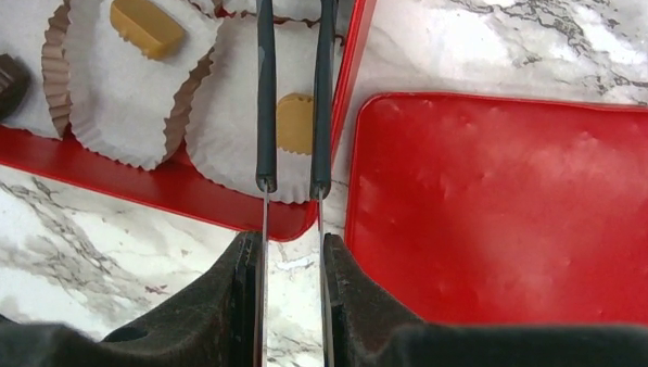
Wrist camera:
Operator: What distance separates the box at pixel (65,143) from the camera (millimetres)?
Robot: The depth is 237 mm.
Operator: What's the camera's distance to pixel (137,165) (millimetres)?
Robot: Somewhere near 230 mm.
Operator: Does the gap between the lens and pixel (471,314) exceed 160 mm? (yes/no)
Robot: yes
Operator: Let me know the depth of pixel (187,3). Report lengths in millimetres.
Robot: 219 mm or so.
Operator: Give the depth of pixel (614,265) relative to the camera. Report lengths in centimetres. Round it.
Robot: Roughly 24 cm from the viewpoint.
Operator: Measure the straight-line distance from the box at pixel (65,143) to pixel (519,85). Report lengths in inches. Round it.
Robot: About 9 in apart.
